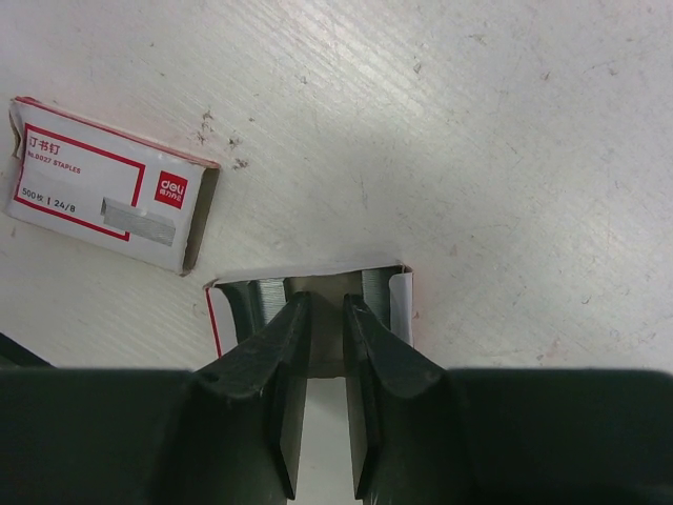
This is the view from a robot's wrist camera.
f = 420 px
**The point at column 476, row 76 or the point at column 225, row 375, farther from camera? Reply in plain English.**
The farther one is the point at column 476, row 76.

**The point at column 456, row 110 or the point at column 514, row 415, farther from camera? Reply in plain English.**
The farther one is the point at column 456, row 110.

**The point at column 299, row 192 is how far from the camera? Reply in plain English.**
Looks like 14.2 cm.

**Give me the range from the camera to the point at column 197, row 73. Reply in plain English.**
Around 13.4 cm.

**Estimate how far from the lens the point at column 630, row 297 is. Reply in plain English.**
14.3 cm.

**Please compute the straight-line distance between the point at column 225, row 375 and the point at column 197, row 73. Reply in plain English.**
Just about 10.3 cm.

